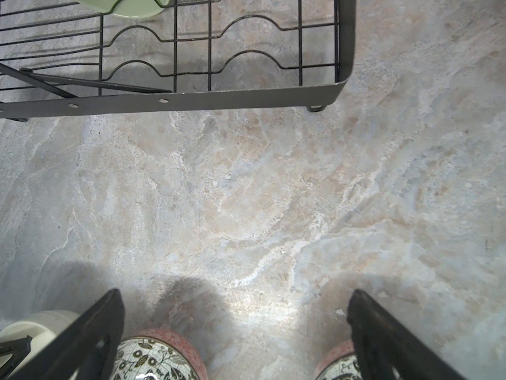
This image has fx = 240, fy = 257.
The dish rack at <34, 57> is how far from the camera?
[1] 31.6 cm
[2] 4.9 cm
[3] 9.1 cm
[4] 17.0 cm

[1]

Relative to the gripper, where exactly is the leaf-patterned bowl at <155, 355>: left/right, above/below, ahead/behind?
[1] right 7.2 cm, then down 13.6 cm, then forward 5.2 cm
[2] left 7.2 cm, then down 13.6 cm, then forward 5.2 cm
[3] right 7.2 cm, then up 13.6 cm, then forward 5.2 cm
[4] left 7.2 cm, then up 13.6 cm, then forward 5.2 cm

[2]

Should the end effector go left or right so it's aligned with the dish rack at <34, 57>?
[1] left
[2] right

[1]

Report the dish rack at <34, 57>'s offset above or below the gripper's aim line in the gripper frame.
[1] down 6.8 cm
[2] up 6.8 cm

[2]

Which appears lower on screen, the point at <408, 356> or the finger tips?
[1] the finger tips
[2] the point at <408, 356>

[2]

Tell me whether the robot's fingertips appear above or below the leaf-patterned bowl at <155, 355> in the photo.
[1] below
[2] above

[2]

